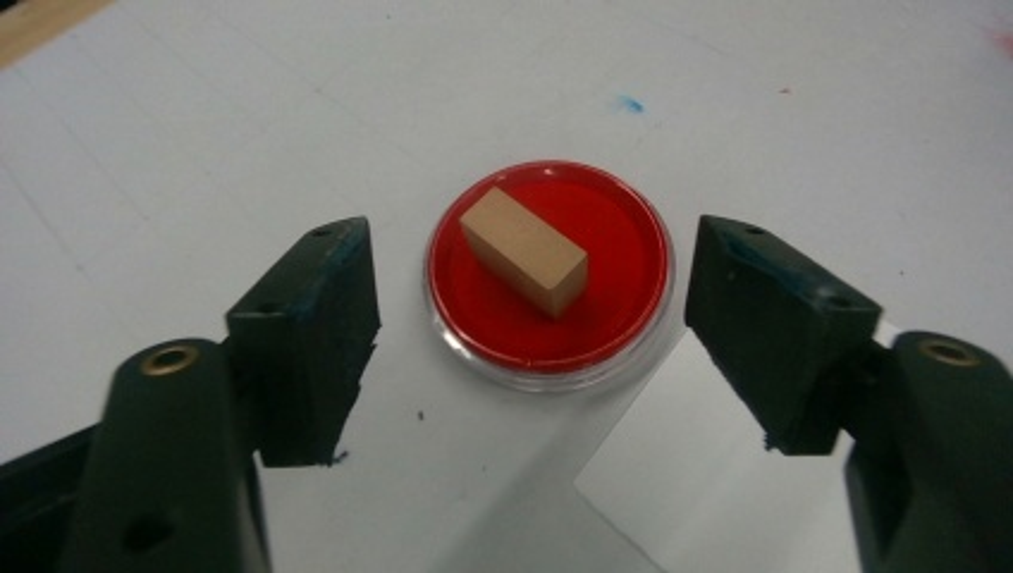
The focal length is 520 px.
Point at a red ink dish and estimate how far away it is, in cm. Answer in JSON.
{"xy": [545, 354], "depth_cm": 15.1}
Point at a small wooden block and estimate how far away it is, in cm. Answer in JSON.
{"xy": [522, 249], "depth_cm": 14.0}
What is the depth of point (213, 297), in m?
0.19
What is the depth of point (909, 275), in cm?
16.3
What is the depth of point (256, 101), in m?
0.23
